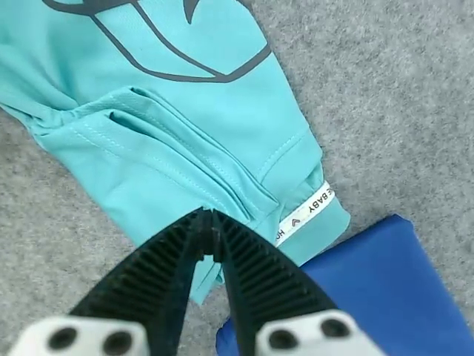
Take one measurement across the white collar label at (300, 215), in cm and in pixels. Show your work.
Actual span ≈ 4.2 cm
Edges: (276, 238), (331, 189)
Apparent span = sqrt((331 - 276)^2 + (238 - 189)^2) = 74 px
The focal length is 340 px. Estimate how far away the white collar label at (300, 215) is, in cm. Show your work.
Distance = focal length * actual span / apparent span = 340 * 4.2 / 74 = 19.3 cm
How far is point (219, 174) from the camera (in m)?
0.192
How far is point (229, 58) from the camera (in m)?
0.179
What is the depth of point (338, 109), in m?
0.200
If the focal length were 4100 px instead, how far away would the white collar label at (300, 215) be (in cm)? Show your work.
Distance = focal length * actual span / apparent span = 4100 * 4.2 / 74 = 232.7 cm
